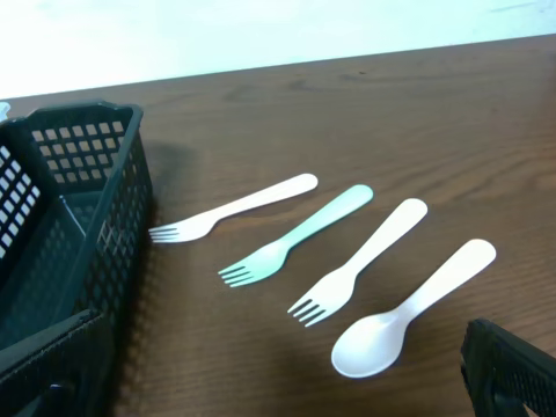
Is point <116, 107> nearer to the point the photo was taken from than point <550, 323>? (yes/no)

no

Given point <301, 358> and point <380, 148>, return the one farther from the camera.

point <380, 148>

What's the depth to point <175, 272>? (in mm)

297 millimetres

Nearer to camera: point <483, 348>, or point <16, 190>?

point <483, 348>

